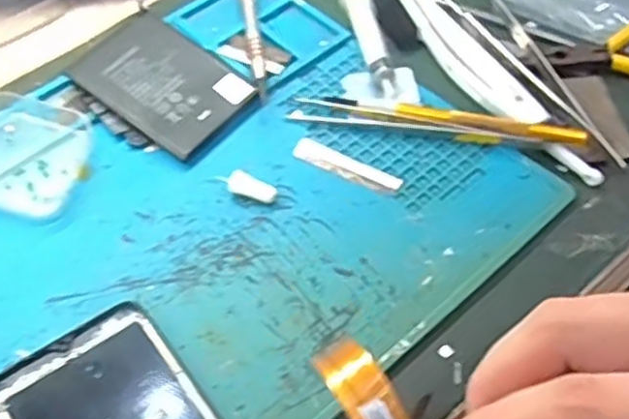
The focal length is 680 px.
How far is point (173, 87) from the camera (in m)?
0.371
